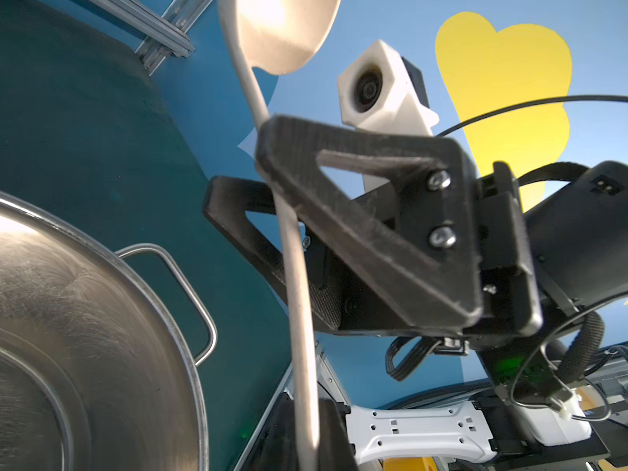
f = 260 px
- I'd like the distance from the camera to point (46, 86). I need it in centimetres. Round it. Write numbers in words.
- thirty-five centimetres
- which is nearer, point (137, 45) or point (367, 437)
- point (367, 437)
- Point (468, 87) or point (119, 322): which one is farther away from the camera?
- point (468, 87)
- Report the point-to-point distance between point (28, 425) and point (266, 245). I need it in centimetres. Round it. Write numbers in words.
- twenty-eight centimetres
- Please compute the straight-line distance between point (46, 86) and point (119, 322). I need it in centimetres. Round it. Write numbers in words.
- thirty-five centimetres
- What is the distance between the camera and point (266, 245)? I need it in centimetres. Round it. Write numbers in words.
- eleven centimetres
